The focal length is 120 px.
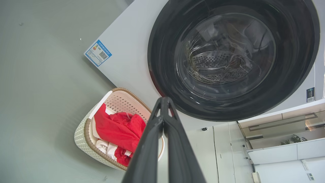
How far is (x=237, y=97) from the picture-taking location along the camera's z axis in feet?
1.537

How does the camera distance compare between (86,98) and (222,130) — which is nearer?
(86,98)

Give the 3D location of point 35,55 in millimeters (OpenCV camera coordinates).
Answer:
(-429, -143, 393)

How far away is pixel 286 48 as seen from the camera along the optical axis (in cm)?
31.8

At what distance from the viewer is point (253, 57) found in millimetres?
388

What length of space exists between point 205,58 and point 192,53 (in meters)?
0.051

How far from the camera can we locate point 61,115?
40.5cm

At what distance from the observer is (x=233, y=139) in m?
2.714

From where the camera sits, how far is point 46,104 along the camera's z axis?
38.0cm

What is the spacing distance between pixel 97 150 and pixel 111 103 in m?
0.227

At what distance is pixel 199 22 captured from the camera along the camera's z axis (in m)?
0.350

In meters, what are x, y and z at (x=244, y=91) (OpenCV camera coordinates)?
(0.299, -0.025, 0.450)

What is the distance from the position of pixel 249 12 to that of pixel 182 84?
11.01 inches

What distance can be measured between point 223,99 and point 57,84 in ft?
2.033

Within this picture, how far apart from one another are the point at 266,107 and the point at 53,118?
0.723 metres

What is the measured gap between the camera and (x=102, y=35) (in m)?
0.430

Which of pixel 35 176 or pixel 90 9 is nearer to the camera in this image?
pixel 35 176

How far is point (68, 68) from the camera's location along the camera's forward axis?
46.9 cm

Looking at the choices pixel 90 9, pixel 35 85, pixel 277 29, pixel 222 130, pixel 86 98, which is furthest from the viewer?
pixel 222 130

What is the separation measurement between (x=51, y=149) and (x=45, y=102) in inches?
5.80

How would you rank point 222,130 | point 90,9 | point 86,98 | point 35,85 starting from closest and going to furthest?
1. point 35,85
2. point 86,98
3. point 90,9
4. point 222,130

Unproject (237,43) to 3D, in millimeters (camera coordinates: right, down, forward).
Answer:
(238, -172, 386)

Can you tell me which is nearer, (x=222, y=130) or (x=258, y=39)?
(x=258, y=39)
